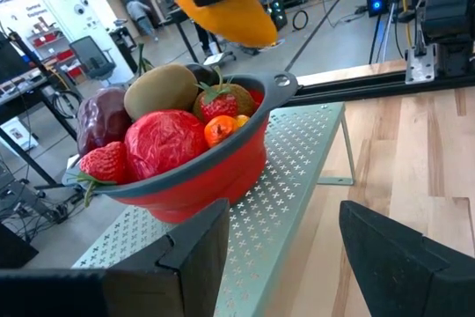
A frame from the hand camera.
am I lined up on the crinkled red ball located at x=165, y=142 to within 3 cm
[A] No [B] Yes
A
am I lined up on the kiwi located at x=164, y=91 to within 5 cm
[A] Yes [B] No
B
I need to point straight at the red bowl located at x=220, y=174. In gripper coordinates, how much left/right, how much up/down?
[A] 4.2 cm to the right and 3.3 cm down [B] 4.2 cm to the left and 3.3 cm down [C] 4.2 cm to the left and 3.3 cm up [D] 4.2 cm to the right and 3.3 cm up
B
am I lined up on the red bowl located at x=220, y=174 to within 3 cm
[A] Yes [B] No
B
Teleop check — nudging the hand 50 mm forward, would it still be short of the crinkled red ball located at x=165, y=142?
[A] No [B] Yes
B
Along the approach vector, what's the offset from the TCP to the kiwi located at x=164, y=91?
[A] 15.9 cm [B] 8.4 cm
A
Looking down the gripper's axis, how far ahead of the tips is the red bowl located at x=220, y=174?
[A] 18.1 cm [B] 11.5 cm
B
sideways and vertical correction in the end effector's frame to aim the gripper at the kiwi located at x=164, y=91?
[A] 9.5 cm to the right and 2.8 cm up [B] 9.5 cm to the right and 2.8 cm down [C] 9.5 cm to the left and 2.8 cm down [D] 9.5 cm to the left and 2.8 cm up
D
